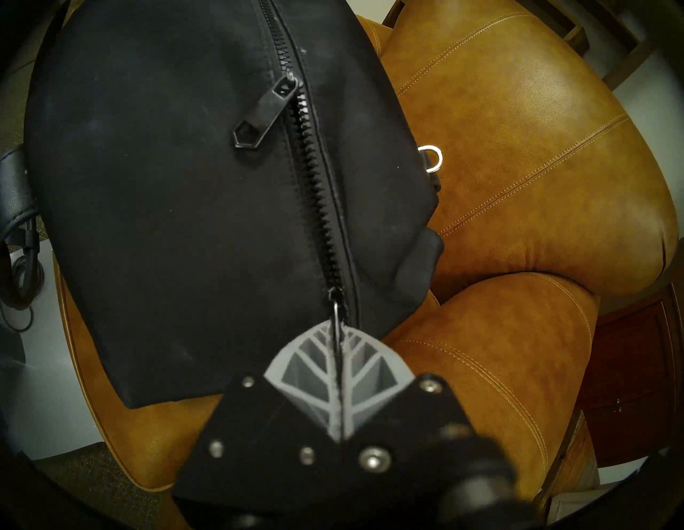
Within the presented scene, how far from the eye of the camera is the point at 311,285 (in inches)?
4.91

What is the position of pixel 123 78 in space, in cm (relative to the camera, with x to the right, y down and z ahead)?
(-10.2, -8.6, 9.7)

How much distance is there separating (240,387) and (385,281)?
0.315 feet

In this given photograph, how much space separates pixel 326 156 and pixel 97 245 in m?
0.116

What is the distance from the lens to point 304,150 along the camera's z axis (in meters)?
0.117

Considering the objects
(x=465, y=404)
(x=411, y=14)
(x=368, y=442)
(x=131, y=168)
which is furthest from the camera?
(x=411, y=14)

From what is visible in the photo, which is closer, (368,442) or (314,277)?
(368,442)

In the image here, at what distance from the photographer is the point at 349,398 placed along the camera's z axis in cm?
7.3

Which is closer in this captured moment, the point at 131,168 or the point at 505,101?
the point at 131,168

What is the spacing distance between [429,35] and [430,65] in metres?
0.079

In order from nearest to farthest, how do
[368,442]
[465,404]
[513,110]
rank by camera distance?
[368,442]
[465,404]
[513,110]

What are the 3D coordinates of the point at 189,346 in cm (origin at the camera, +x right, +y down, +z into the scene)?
(-7.5, 4.4, 12.4)

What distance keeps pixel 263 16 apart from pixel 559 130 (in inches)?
18.61

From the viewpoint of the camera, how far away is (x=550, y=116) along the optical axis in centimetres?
35.7

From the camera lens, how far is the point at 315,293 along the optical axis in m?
0.126

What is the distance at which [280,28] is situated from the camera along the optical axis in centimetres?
10.9

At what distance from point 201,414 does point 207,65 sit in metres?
0.299

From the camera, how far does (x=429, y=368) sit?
268 mm

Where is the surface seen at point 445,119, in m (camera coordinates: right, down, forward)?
(0.195, -0.254, 0.445)

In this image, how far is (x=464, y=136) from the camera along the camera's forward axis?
0.431 m

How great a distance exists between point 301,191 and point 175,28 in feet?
0.344

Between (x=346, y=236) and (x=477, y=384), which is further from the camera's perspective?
(x=477, y=384)

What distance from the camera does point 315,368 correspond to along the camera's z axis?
0.280 feet
